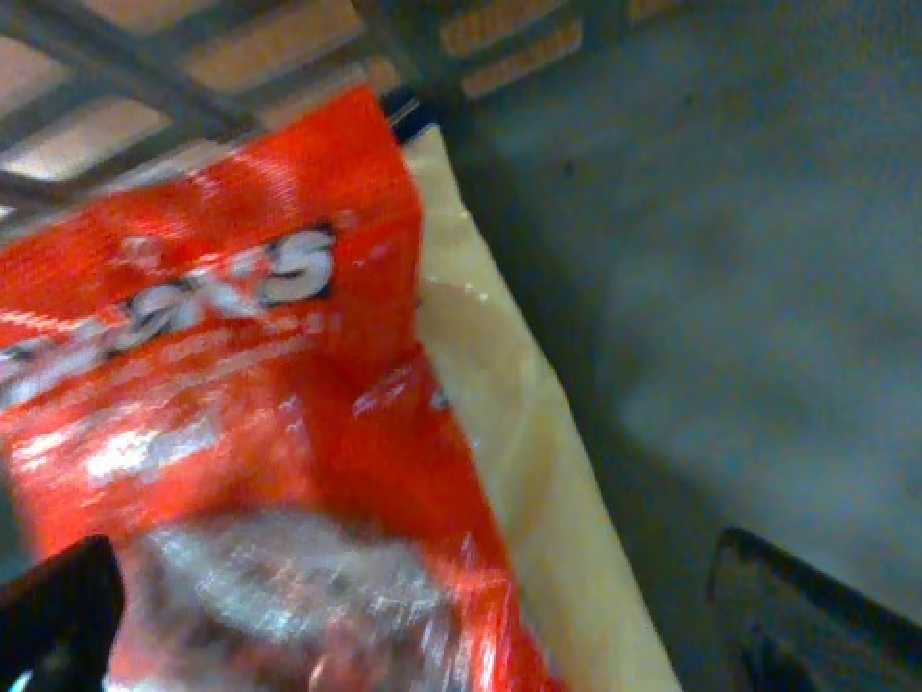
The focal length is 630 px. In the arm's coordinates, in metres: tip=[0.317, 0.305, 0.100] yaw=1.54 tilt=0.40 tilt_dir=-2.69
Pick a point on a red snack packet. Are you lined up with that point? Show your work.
Red snack packet: at (177, 337)
Where the gripper would land: (468, 448)
Gap right in the picture ≈ -0.064 m
Gap up in the picture ≈ 0.031 m
Picture right, in the arm's axes = (cos(yaw), sin(yaw)) = (cos(1.54), sin(1.54)) = (0.031, 1.000)
Picture up, in the arm's axes = (-sin(yaw), cos(yaw)) = (-1.000, 0.031)
Move = gap right × picture right + gap up × picture up = -0.064 × (0.031, 1.000) + 0.031 × (-1.000, 0.031) = (-0.033, -0.063) m
Goal = tip + move = (0.317, 0.305) + (-0.033, -0.063) = (0.284, 0.242) m
Length of the move = √((-0.033)² + (-0.063)²) = 0.071 m
Lined up (within 0.02 m)? 0.071 ≥ 0.02, so no
